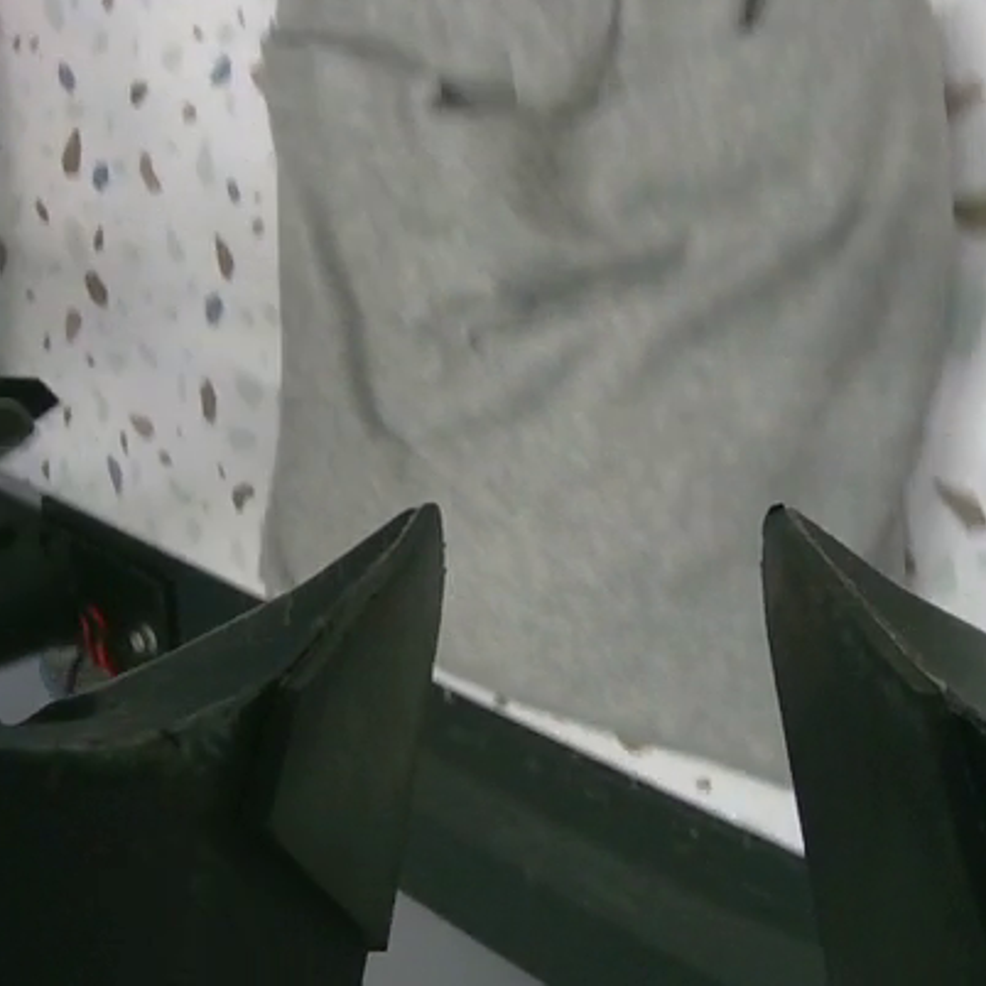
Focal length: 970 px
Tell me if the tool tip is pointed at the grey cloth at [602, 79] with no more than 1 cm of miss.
nope
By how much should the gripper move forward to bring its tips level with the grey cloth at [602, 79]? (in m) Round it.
I'd say 0.16 m.
